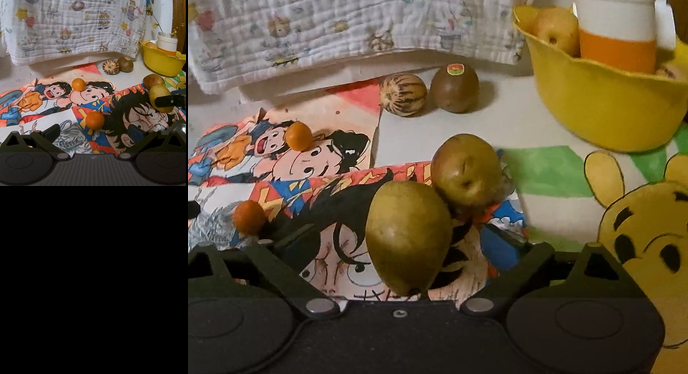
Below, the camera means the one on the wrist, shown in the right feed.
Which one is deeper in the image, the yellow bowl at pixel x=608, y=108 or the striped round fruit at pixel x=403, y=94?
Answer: The striped round fruit
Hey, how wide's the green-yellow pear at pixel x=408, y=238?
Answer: 5.1 cm
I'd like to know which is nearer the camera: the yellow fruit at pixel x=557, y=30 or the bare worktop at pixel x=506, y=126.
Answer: The yellow fruit
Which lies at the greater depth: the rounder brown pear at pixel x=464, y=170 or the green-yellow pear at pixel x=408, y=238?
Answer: The rounder brown pear
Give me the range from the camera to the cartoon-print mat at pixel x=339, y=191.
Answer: 24.1 cm
